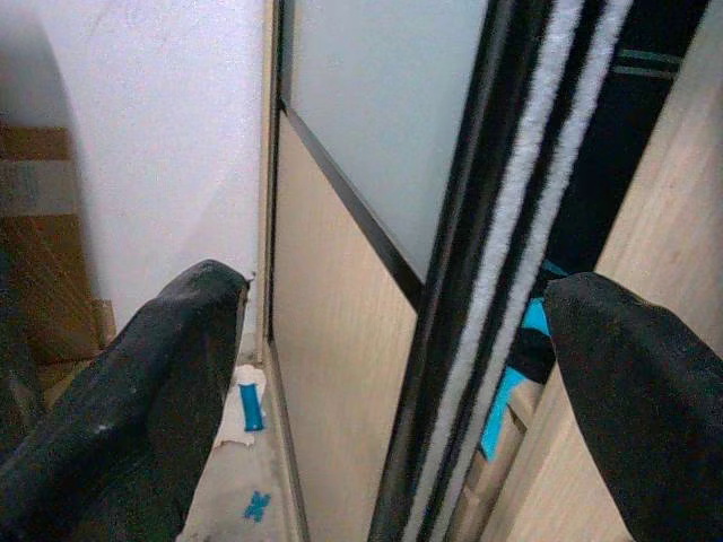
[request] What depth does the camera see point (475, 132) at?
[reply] 207 millimetres.
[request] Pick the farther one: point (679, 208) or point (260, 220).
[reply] Point (260, 220).
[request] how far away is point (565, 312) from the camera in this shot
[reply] 92 millimetres.
